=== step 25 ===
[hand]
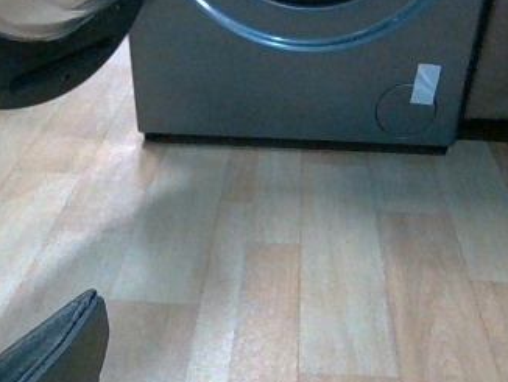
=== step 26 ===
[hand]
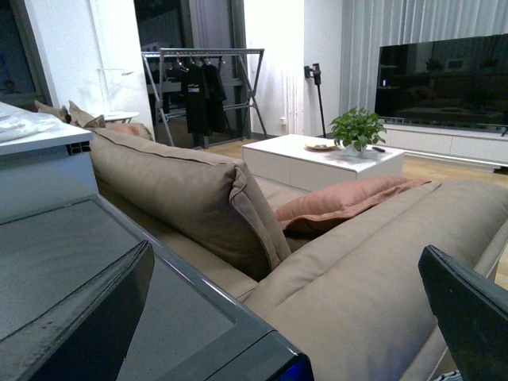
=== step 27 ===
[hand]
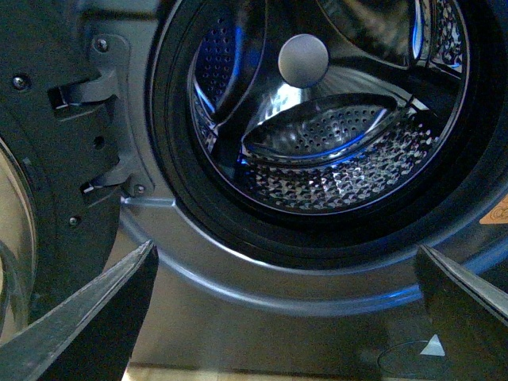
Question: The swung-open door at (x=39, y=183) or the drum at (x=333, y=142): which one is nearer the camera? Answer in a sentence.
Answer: That's the swung-open door.

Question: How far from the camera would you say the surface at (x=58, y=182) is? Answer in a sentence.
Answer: It's roughly 22.7 cm from the lens.

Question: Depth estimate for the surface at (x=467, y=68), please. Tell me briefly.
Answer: Approximately 32.6 cm.

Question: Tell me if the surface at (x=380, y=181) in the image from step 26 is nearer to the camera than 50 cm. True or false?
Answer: false

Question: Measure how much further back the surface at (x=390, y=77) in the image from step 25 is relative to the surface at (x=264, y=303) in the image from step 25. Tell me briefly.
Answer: Approximately 24.2 cm.

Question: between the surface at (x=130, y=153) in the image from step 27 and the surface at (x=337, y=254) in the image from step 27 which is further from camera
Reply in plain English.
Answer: The surface at (x=337, y=254) in the image from step 27, I'd say.

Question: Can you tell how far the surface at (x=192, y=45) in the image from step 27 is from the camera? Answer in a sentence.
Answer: That's 26.8 cm.

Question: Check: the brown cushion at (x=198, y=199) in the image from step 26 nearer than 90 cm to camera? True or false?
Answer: true

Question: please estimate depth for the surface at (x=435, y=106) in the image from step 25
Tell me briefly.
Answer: Roughly 114.5 cm.

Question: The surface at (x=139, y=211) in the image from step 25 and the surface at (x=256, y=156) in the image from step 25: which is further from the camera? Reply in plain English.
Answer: Looks like the surface at (x=256, y=156) in the image from step 25.

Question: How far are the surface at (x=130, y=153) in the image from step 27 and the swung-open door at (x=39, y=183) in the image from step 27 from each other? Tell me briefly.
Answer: Close to 9.4 cm.

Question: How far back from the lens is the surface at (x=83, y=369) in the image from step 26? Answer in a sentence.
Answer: The camera is 7.1 cm from the surface at (x=83, y=369) in the image from step 26.

